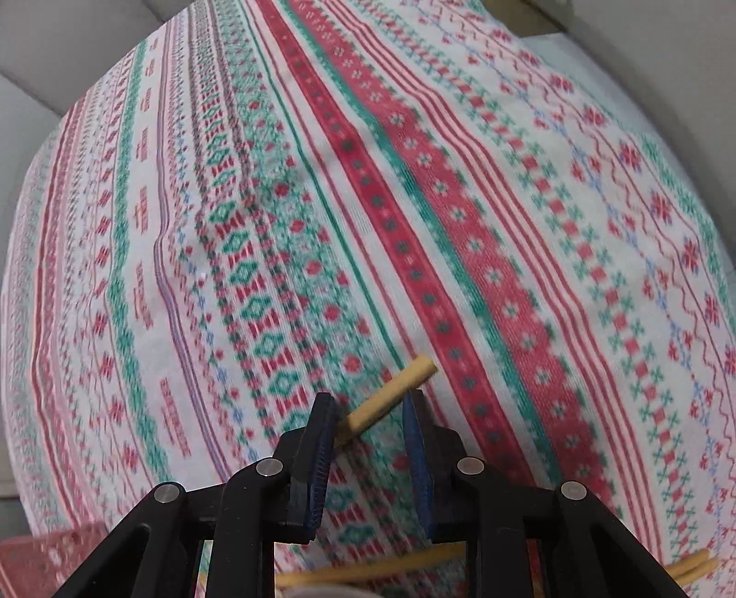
> how far behind the spot at x=583, y=365, depth-wise, is the spot at x=479, y=79 (metres)? Digits only.
0.031
> The spot at x=123, y=489 and the spot at x=594, y=270: which one is nearer to the camera?
spot at x=594, y=270
> Tell me the distance between the camera and the spot at x=427, y=131. Give it in metres. Digits only.
0.136
> Distance of the spot at x=284, y=424 relative to the spot at x=583, y=365 (metres)? Digits only.
0.120
> I want to know how far the spot at x=479, y=79 is from the spot at x=427, y=131. Give it in metres. Digits only.
0.050
> Work out how far the spot at x=171, y=248 is from the camera's viewpoint. Give it in metres. Digits only.
0.156
> Looking at this photo, what's the depth of the spot at x=284, y=424 (metres)? Digits only.
0.125
> How far is the spot at x=594, y=270 from the spot at x=171, y=248 (metres)? Digits only.
0.204
